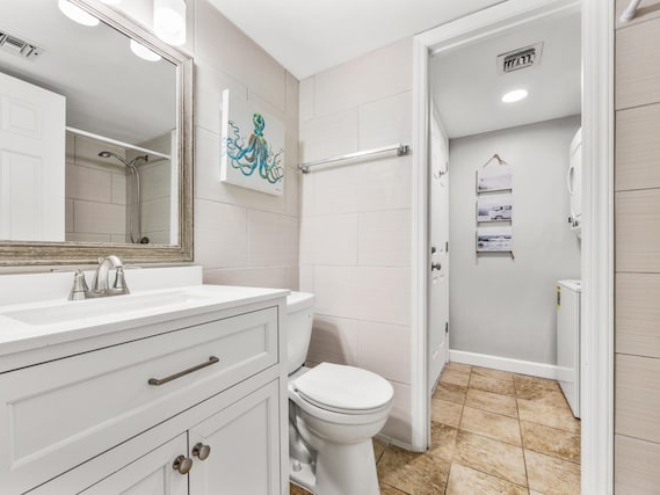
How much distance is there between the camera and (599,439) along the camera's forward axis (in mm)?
1135

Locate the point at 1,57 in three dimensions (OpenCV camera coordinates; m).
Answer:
(-0.94, -0.54, 0.82)

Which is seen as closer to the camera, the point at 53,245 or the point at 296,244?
the point at 53,245

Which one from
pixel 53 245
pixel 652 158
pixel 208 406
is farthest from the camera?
pixel 652 158

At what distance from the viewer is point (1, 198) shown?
0.80m

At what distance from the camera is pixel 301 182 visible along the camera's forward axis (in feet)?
6.36

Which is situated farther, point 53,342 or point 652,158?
point 652,158

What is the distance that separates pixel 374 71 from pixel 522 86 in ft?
3.54

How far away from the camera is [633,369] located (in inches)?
43.2

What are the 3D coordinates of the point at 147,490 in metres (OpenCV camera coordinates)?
(-0.39, 0.52, 0.62)

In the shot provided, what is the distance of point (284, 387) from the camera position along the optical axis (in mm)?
1004

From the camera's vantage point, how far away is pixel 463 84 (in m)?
1.98

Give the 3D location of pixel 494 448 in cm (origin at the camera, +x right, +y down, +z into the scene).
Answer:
(85, 104, 157)

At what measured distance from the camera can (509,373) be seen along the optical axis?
2554 mm

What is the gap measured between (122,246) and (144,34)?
82cm

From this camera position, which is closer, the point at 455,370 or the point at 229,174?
the point at 229,174

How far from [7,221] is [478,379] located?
2.88 meters

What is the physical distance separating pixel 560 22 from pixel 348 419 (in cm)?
204

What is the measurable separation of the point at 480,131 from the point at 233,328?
2.80m

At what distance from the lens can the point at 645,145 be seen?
1.09m

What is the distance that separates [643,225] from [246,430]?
149 cm

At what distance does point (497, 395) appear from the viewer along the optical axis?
2.15 metres

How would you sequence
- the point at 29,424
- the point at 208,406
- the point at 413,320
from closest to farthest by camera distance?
1. the point at 29,424
2. the point at 208,406
3. the point at 413,320
